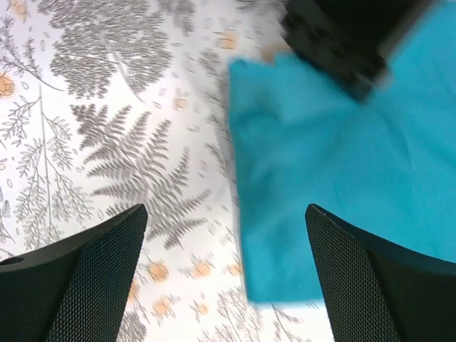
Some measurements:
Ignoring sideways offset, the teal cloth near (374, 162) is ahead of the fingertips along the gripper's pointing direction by 7.5 centimetres.
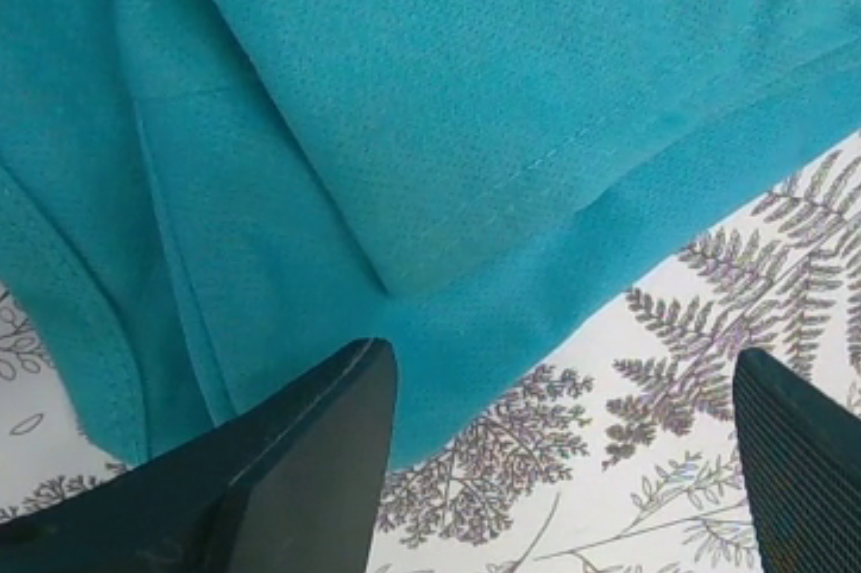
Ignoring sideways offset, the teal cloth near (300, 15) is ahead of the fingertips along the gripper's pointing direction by 3.1 centimetres.
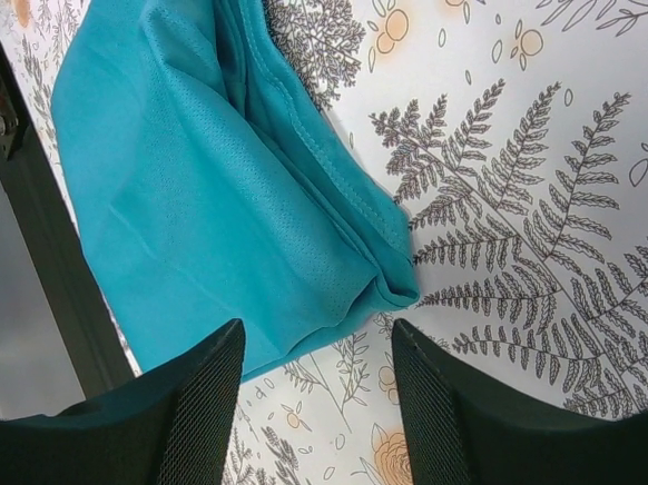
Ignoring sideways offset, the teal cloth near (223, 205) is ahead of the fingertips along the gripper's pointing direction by 7.6 centimetres.
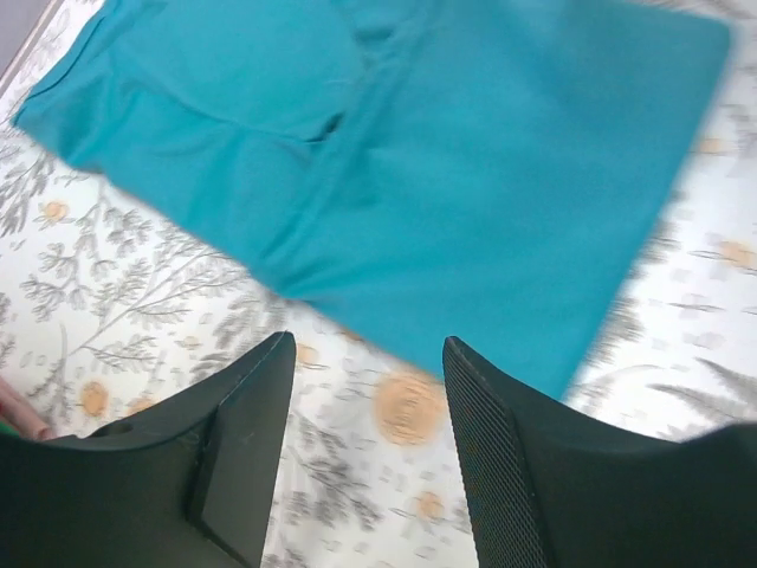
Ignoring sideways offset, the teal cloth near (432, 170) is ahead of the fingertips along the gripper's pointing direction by 13.9 centimetres.
